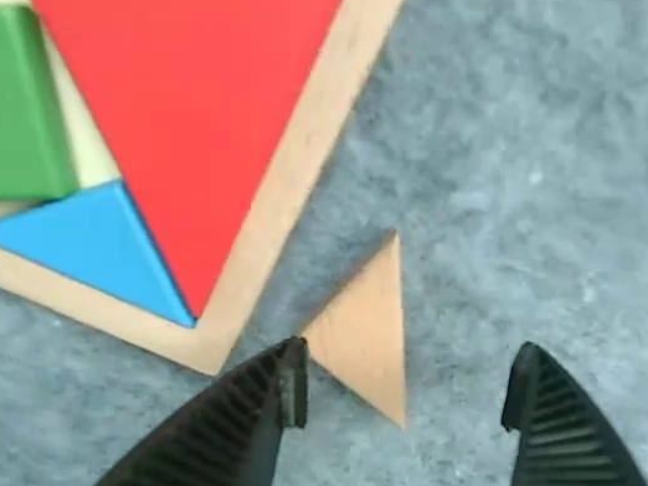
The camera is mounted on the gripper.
the depth at the spot at (x=56, y=207)?
around 11.4 cm
In this photo, does the tan triangle at pixel (x=368, y=331) lie less than 7 cm from the point the shot was taken from? Return a boolean.
false
The tan triangle at pixel (x=368, y=331) and the spot at (x=423, y=139): distance?
around 4.2 cm
Please tell me the depth of the spot at (x=324, y=441) as seen from the camera.
around 14.5 cm
How far is the spot at (x=368, y=6) from me, looking through this camera?
around 9.8 cm
Assess if the spot at (x=541, y=272) is at a larger distance from the camera than the spot at (x=18, y=70). Return a boolean.
true
